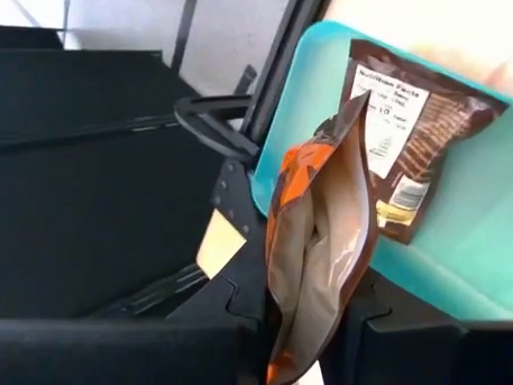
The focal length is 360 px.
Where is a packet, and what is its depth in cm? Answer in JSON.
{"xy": [321, 237], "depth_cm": 7.1}
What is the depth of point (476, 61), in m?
0.20
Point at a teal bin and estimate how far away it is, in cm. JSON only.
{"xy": [505, 259], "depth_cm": 21.0}
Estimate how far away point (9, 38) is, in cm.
203.7
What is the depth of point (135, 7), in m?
1.78
